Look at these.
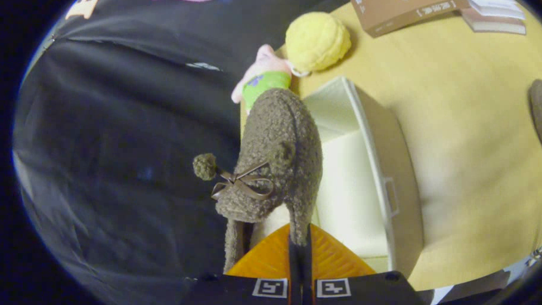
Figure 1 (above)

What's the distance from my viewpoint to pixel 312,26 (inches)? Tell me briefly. Looks like 13.2 in.
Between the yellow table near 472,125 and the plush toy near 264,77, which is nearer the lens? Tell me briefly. The yellow table, I think.
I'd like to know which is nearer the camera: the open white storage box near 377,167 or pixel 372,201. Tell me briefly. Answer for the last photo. The open white storage box near 377,167, it seems.
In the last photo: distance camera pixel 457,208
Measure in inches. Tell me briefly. Somewhere near 7.1 in.
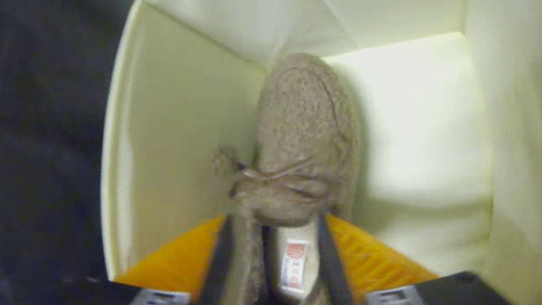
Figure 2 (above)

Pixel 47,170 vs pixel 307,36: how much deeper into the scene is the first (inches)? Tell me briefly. Roughly 9.5 in.
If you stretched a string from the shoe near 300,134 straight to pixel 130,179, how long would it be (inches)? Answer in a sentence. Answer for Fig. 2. It comes to 4.4 in.
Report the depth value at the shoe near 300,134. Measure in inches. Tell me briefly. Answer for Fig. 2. Estimated at 7.4 in.
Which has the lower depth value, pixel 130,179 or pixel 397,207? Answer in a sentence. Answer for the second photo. I'd say pixel 130,179.
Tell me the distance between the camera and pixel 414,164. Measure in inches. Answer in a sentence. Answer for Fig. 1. The camera is 9.9 in from pixel 414,164.
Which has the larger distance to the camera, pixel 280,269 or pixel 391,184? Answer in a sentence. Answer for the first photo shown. Pixel 391,184 is further.
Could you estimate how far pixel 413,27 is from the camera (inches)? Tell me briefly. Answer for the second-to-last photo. Estimated at 9.6 in.
